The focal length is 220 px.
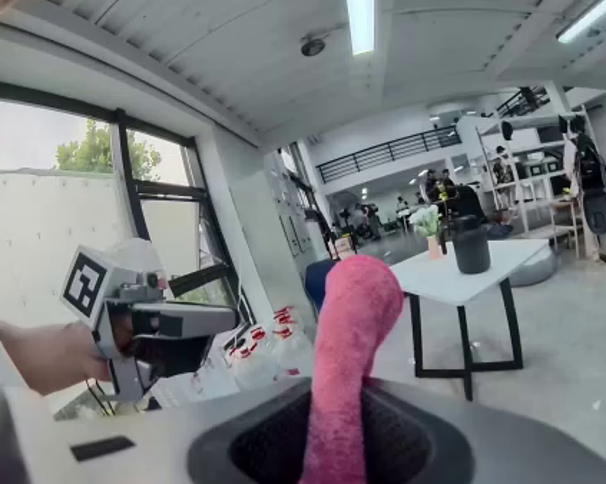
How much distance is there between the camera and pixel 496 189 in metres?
2.52

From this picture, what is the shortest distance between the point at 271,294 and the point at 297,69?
2.48 metres

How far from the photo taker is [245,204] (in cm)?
220.7

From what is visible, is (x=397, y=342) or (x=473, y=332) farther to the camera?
(x=397, y=342)

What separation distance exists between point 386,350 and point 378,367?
218 millimetres

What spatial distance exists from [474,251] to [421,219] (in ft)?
1.52

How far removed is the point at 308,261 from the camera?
253.3cm

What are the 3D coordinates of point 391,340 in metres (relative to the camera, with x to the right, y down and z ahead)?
(0.774, 0.863, 1.673)

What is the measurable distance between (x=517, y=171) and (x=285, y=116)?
3.38 metres

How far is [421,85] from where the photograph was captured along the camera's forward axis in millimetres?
2621

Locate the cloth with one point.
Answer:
[340,408]

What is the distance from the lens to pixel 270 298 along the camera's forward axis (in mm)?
2241

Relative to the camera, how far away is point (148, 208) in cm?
171.9

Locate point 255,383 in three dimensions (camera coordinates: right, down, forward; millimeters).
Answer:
(-350, 949, 1293)

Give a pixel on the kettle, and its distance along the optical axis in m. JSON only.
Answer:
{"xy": [470, 248], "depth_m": 0.653}

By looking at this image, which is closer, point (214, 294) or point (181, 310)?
point (181, 310)

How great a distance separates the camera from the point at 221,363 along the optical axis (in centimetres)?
103.9

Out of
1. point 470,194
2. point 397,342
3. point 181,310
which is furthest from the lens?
point 470,194

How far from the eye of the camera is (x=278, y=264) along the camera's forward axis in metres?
2.17
